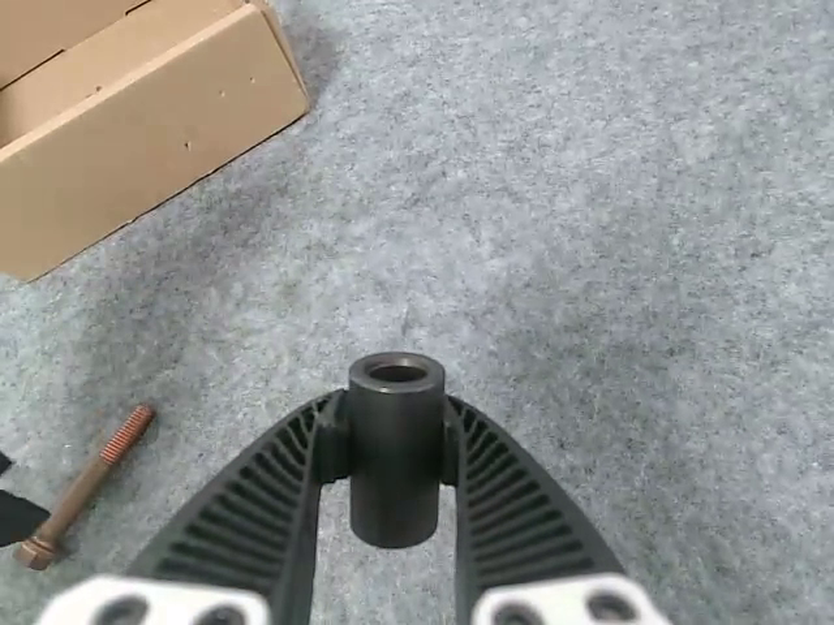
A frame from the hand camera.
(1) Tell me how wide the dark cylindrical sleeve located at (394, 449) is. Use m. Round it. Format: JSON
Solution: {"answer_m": 0.02}
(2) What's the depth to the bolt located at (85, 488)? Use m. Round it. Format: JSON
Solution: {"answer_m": 0.25}
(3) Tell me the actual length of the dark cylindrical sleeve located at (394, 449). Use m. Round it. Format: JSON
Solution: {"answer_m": 0.04}
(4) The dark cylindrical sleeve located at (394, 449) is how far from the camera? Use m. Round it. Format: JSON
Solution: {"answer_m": 0.12}
